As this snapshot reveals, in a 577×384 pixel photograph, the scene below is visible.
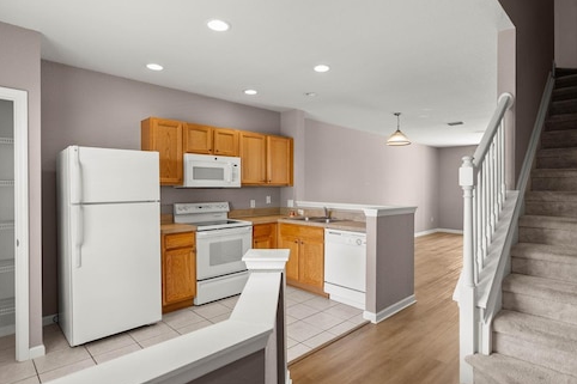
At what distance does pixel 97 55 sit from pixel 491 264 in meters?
3.82

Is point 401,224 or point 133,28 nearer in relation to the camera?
point 133,28

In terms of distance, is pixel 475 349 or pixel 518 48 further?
pixel 518 48

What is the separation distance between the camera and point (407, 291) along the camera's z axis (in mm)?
3822

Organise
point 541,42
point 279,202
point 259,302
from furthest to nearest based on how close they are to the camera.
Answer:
point 279,202
point 541,42
point 259,302

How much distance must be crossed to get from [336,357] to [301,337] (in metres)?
0.44

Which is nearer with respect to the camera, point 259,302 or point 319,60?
point 259,302

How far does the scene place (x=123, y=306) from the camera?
123 inches

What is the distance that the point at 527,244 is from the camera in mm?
2382

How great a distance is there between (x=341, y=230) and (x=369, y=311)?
92 centimetres

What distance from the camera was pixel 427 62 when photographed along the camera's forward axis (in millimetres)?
3344

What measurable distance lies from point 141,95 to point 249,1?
230 centimetres

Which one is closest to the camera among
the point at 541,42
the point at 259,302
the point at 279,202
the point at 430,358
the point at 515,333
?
the point at 259,302

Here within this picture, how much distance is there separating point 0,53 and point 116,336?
252cm

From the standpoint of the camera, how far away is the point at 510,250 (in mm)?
2367

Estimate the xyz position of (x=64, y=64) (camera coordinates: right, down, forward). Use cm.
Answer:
(-227, -130, 349)

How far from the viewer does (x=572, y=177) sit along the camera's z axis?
2652 millimetres

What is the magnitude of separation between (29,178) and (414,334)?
3555 millimetres

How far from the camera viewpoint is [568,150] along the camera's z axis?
9.38ft

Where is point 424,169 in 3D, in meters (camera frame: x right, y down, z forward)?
(3.87, -0.64, 9.27)

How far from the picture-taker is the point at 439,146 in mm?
9634

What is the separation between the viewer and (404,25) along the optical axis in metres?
2.58

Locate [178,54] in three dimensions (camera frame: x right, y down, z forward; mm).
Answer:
(-1034, -1309, 3222)
